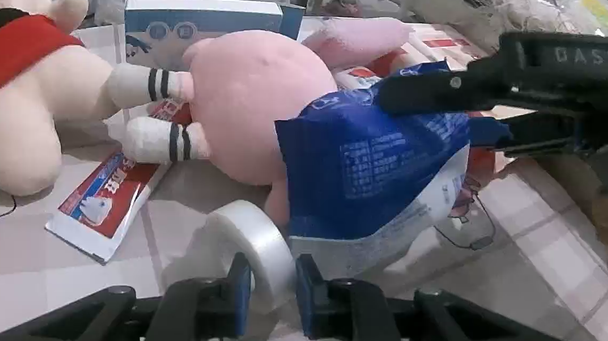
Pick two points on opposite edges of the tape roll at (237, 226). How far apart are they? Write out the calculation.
Real size ≈ 4.0 cm
Edge pixels: (227, 204), (278, 306)
Apparent size = √((278 − 227)² + (306 − 204)²) = 114 px
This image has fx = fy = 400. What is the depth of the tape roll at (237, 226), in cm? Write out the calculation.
Distance from the camera = focal length × real size / apparent size = 400 × 4.0 / 114 = 14.0 cm
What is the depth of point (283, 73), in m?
0.198
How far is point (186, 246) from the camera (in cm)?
20.4
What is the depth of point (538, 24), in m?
0.265
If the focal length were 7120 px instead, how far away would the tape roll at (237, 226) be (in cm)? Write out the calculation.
Distance from the camera = focal length × real size / apparent size = 7120 × 4.0 / 114 = 249.8 cm
